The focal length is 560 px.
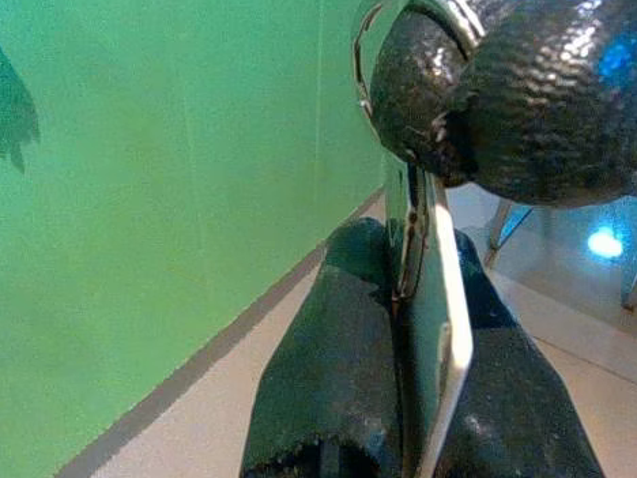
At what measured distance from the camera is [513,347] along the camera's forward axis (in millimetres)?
66

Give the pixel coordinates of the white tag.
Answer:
(445, 328)

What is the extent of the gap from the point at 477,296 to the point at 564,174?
2.3 cm

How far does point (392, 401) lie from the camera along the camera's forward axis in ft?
0.206

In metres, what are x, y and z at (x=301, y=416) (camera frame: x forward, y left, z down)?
(0.062, 0.002, 0.019)

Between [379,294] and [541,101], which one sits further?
[379,294]

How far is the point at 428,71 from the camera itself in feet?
0.196

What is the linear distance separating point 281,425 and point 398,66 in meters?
0.042

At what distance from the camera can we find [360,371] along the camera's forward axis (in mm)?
64

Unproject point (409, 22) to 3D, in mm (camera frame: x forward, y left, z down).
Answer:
(63, -11, -25)

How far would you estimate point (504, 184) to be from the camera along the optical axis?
0.057 metres

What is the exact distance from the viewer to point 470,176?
5.9cm

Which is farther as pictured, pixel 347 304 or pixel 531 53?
pixel 347 304

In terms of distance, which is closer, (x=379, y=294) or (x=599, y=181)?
(x=599, y=181)

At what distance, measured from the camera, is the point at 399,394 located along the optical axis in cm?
6.6

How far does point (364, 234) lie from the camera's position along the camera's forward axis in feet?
0.289
